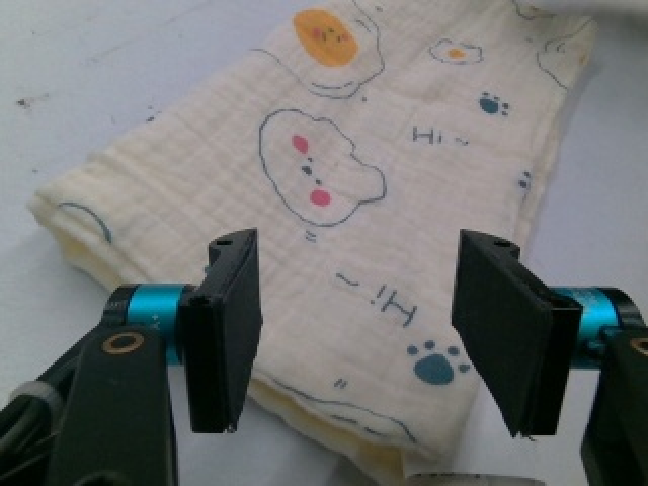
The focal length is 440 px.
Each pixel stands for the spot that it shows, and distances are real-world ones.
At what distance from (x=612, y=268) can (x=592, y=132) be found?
92 millimetres

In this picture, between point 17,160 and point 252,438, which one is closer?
point 252,438

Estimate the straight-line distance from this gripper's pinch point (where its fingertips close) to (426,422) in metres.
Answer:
0.045

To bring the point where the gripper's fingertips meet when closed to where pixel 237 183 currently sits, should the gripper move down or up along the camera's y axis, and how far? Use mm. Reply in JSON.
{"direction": "up", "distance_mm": 29}

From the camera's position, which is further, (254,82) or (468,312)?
(254,82)

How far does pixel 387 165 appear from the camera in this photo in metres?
0.192

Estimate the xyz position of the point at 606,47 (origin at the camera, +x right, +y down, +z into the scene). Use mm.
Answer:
(188, -130, 294)

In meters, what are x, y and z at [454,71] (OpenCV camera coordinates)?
(0.070, -0.092, 0.237)

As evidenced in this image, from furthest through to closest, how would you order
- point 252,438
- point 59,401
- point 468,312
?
point 252,438, point 468,312, point 59,401

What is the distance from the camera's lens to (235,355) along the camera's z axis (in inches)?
3.06

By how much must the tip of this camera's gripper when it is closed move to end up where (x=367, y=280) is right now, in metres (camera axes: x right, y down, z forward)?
(0.008, 0.006, 0.040)

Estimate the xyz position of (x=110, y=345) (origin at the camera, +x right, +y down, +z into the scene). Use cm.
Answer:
(-3.2, 1.5, 6.5)

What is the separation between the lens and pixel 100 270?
0.130 metres

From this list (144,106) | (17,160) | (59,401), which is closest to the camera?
(59,401)

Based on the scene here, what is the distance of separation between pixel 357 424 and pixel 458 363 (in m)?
0.039

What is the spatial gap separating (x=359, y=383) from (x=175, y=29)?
0.694ft

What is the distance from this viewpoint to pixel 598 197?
7.86 inches

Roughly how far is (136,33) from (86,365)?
0.221 meters

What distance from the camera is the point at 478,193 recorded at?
19.0cm

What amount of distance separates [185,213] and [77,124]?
8.2cm

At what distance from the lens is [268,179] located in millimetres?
163

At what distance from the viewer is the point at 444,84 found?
0.756 feet

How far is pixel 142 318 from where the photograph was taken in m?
0.076

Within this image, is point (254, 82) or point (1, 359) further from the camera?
point (254, 82)

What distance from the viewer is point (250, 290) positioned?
90 millimetres

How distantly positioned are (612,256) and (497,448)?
10.1 centimetres

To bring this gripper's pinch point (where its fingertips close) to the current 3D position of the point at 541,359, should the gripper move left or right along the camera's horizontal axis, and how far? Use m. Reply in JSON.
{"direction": "right", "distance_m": 0.027}
